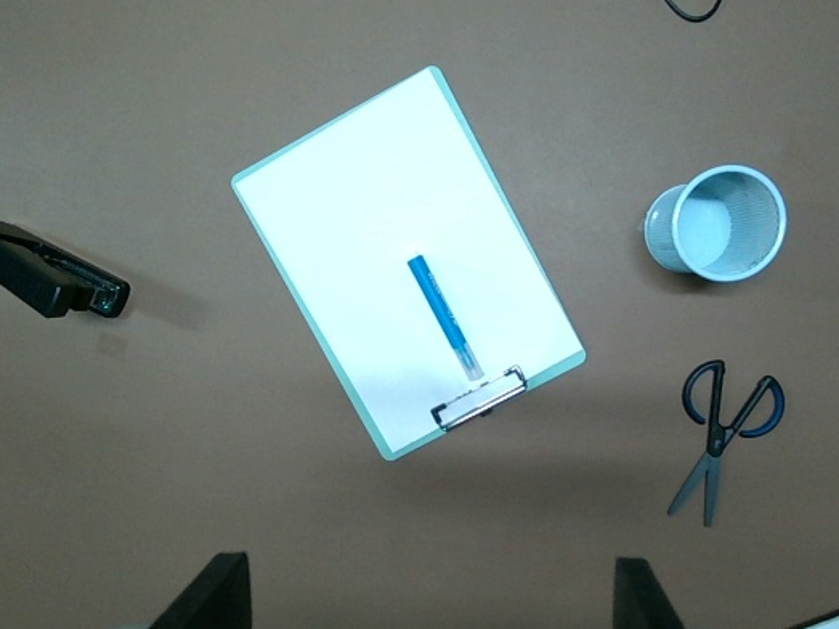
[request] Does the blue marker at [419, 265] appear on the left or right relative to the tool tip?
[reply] left
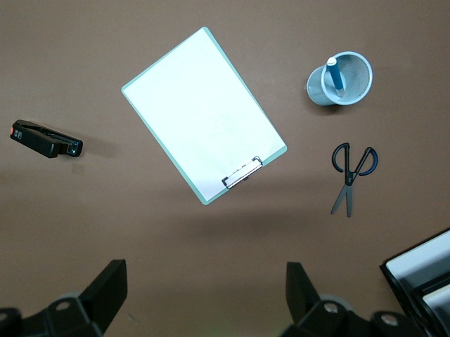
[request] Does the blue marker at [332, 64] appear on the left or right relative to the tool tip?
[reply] right
